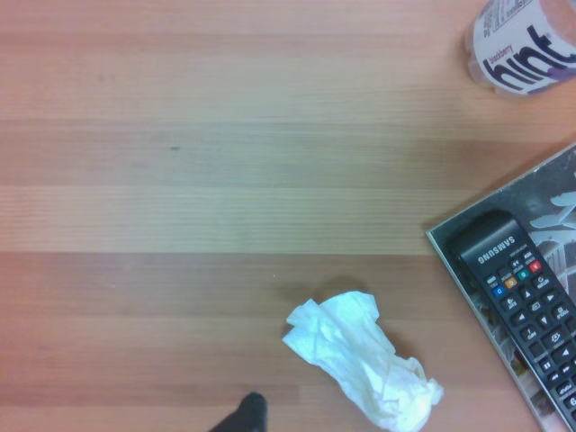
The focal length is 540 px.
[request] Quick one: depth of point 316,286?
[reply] 35cm
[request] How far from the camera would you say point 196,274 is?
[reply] 34cm
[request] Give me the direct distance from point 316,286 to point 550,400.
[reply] 16cm
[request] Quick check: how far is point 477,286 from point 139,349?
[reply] 21cm
